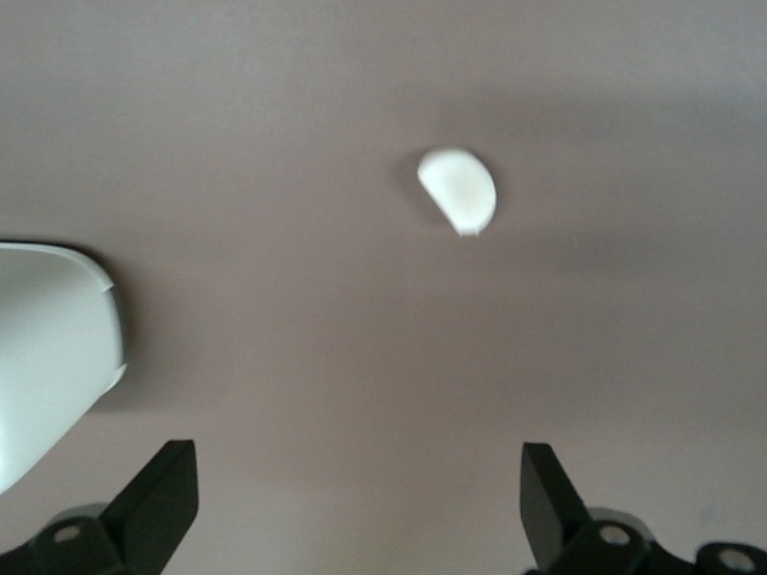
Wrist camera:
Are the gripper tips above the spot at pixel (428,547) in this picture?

yes

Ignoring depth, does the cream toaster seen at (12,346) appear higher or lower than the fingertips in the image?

higher

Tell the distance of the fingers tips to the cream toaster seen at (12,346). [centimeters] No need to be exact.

28

